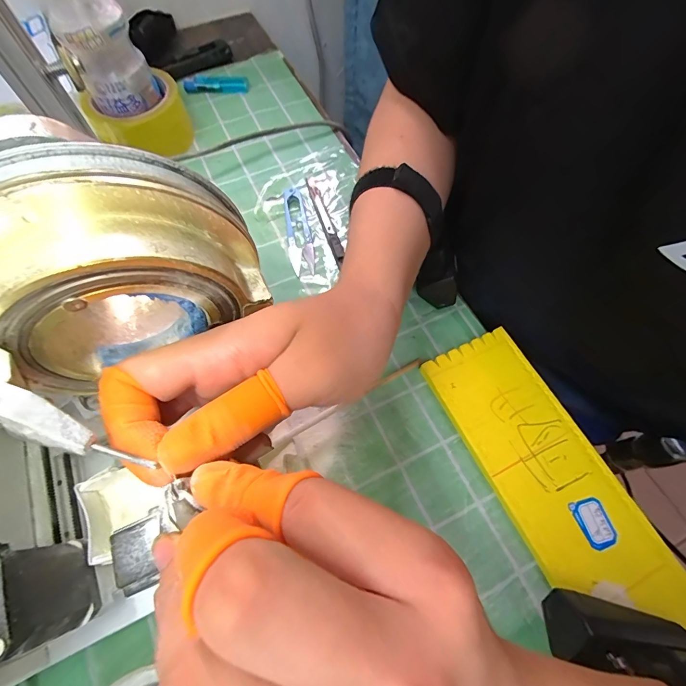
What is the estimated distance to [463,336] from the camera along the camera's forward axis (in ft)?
1.054

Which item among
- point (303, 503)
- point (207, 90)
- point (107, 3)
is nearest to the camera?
point (303, 503)

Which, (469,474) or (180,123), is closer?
(469,474)

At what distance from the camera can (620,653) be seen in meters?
0.177

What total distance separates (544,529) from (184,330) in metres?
0.262

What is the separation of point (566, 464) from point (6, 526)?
376 mm

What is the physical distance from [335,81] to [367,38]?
4.92 inches

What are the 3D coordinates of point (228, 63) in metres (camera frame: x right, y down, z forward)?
(-0.151, -0.369, 0.473)

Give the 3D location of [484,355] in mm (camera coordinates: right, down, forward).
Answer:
(116, 10, 296)

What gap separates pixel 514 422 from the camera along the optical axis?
0.272 metres

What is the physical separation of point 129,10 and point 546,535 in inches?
29.24

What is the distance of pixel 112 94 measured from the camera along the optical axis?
0.351 meters

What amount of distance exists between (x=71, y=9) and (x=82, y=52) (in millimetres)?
29

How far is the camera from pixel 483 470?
0.261 m

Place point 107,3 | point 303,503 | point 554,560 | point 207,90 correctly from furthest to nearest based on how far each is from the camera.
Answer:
point 207,90 → point 107,3 → point 554,560 → point 303,503

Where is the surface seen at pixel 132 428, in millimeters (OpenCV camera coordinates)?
(-78, 32, 133)

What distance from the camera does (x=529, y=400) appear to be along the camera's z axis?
28.0 cm

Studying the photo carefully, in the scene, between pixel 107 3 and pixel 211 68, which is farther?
pixel 211 68

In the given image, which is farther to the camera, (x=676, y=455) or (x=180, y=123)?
(x=180, y=123)

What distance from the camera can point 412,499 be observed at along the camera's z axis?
0.866 feet

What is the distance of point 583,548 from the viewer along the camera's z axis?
24.0 cm

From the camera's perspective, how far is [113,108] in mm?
364

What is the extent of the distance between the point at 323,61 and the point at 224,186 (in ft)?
1.349
